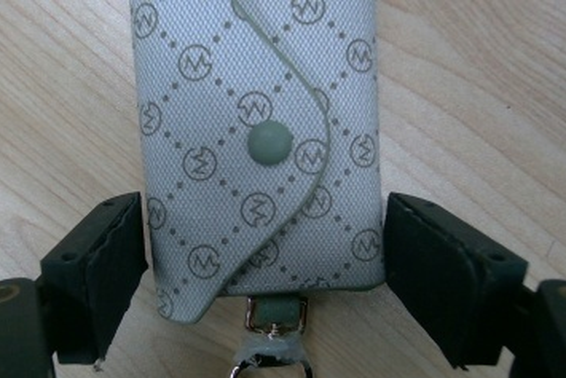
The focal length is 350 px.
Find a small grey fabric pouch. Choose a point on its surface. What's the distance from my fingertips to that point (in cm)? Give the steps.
Where the fingertips would meet: at (260, 217), depth: about 11.2 cm
Small grey fabric pouch: at (259, 144), depth: about 7.9 cm
Ahead = object depth - fingertip depth = 7.9 - 11.2 = -3.3 cm
Right of the fingertips: about -0.3 cm
Down from the fingertips: about -1.9 cm
Distance = sqrt(ahead^2 + right^2 + down^2) = sqrt((-3.3)^2 + (-0.3)^2 + (-1.9)^2) = 3.8 cm
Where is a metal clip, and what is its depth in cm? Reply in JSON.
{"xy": [275, 319], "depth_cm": 9.9}
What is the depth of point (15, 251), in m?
0.112
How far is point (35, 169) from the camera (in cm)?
11.0
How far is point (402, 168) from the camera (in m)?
0.105
